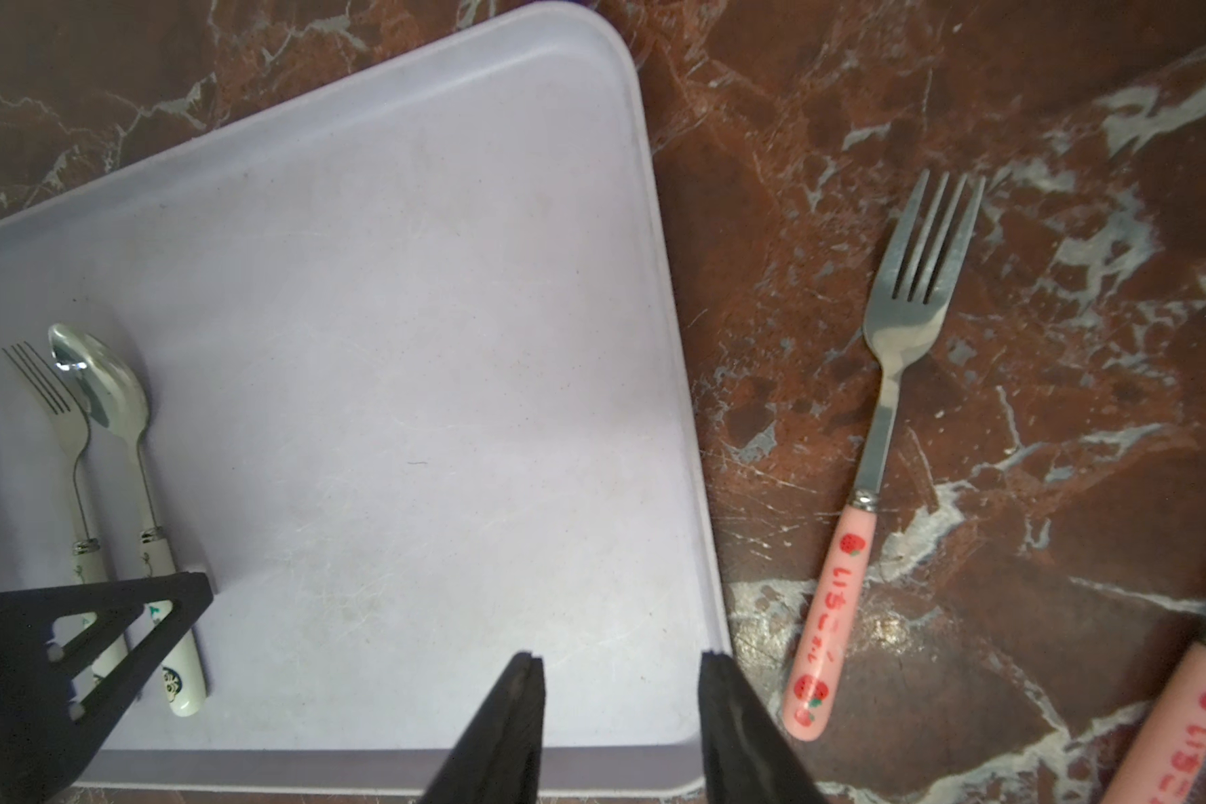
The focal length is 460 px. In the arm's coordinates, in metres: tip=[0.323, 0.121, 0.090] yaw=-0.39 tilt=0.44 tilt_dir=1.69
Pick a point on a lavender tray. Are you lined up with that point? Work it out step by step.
Lavender tray: pixel (404, 354)
Going straight down, the gripper lands at: (673, 534)
Gap right in the image ≈ -0.113 m
Gap up in the image ≈ 0.064 m
Image right, in the arm's axes = (cos(yaw), sin(yaw)) = (cos(-0.39), sin(-0.39)) = (0.925, -0.380)
Image up, in the arm's axes = (-sin(yaw), cos(yaw)) = (0.380, 0.925)
Move = gap right × image right + gap up × image up = -0.113 × (0.925, -0.380) + 0.064 × (0.380, 0.925) = (-0.080, 0.102) m
Goal = tip + move = (0.323, 0.121) + (-0.080, 0.102) = (0.243, 0.223) m
Length of the move = √((-0.080)² + 0.102²) = 0.130 m
Lined up (within 0.02 m)? 0.130 ≥ 0.02, so no
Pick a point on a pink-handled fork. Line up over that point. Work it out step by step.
Pink-handled fork: pixel (906, 330)
Going straight down, the gripper lands at: (673, 534)
Gap right in the image ≈ 0.077 m
Gap up in the image ≈ 0.071 m
Image right, in the arm's axes = (cos(yaw), sin(yaw)) = (cos(-0.39), sin(-0.39)) = (0.925, -0.380)
Image up, in the arm's axes = (-sin(yaw), cos(yaw)) = (0.380, 0.925)
Move = gap right × image right + gap up × image up = 0.077 × (0.925, -0.380) + 0.071 × (0.380, 0.925) = (0.098, 0.036) m
Goal = tip + move = (0.323, 0.121) + (0.098, 0.036) = (0.421, 0.157) m
Length of the move = √(0.098² + 0.036²) = 0.104 m
Lined up to begin with (within 0.02 m)? 0.104 ≥ 0.02, so no
